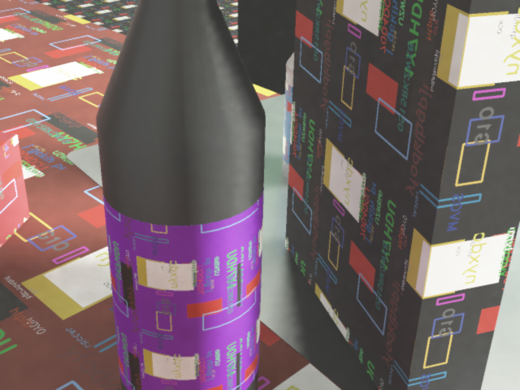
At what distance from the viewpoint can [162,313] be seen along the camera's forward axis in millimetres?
335

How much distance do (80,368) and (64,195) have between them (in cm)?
22.5

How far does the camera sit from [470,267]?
36.8 cm

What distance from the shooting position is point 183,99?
29.1 centimetres

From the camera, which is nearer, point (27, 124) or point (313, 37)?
point (313, 37)

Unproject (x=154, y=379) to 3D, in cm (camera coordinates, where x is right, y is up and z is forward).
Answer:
(-5.2, -9.1, 35.7)

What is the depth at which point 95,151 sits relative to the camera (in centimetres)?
71.2

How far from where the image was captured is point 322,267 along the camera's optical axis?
19.52 inches

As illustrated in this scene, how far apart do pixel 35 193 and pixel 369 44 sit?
368 mm

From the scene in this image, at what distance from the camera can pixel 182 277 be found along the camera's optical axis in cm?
32.4

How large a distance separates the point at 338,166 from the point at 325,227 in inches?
2.05

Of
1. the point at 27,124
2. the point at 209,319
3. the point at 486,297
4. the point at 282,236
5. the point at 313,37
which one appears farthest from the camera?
the point at 27,124

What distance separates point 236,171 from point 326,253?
0.629 feet

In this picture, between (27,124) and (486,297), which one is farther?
(27,124)

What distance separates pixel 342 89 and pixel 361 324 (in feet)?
0.47

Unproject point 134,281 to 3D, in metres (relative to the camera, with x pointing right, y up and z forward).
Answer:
(-0.058, -0.040, 0.333)

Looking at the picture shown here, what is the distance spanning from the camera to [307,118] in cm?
48.5

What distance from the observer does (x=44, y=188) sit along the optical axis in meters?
0.65

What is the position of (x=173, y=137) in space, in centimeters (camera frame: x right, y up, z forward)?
(-3.5, 2.3, 29.3)

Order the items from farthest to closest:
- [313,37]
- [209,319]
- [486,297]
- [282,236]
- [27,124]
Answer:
[27,124]
[282,236]
[313,37]
[486,297]
[209,319]

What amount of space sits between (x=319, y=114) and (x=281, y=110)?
1.162 ft

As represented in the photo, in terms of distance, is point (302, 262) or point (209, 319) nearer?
point (209, 319)

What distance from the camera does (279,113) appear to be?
2.648ft
